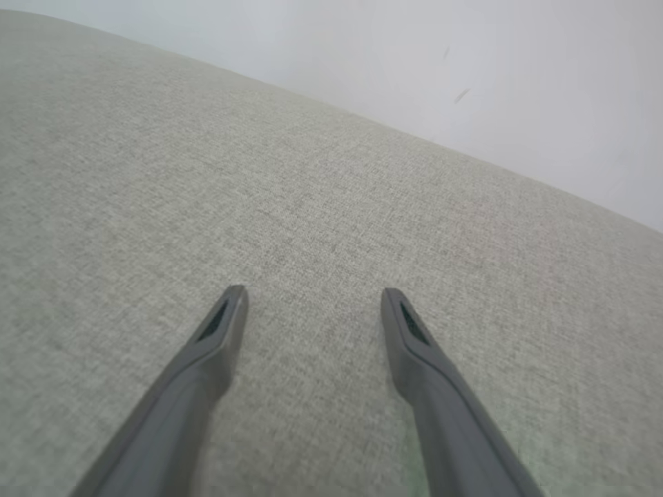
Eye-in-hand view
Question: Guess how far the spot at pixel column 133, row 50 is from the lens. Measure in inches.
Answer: 10.7 in or so.

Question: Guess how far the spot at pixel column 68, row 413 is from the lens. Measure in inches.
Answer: 2.8 in or so.

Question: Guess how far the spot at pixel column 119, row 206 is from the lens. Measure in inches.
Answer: 4.8 in or so.

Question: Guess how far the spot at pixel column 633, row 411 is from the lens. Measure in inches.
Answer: 3.9 in or so.

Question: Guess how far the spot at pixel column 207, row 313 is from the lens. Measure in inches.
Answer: 3.8 in or so.

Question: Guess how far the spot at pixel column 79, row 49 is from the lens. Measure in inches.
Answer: 9.9 in or so.

